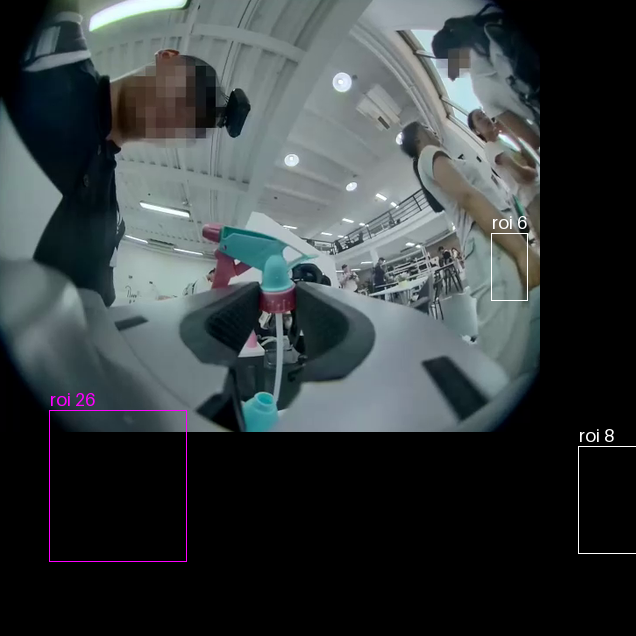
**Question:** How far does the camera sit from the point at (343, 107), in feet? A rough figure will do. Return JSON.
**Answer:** {"answer_ft": 10}

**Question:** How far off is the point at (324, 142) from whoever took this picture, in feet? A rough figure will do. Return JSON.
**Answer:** {"answer_ft": 14}

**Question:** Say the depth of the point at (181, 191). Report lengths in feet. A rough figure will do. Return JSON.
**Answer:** {"answer_ft": 8}

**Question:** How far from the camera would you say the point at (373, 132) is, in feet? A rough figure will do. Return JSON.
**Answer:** {"answer_ft": 12}

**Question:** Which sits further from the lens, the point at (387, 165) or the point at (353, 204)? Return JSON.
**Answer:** {"answer": "point at (353, 204)"}

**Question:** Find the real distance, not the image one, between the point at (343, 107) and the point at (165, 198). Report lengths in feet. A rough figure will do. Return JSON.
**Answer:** {"answer_ft": 17}

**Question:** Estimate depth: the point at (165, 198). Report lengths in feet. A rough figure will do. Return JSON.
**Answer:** {"answer_ft": 8}

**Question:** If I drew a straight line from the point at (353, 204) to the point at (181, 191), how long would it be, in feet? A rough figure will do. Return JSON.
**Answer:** {"answer_ft": 24}

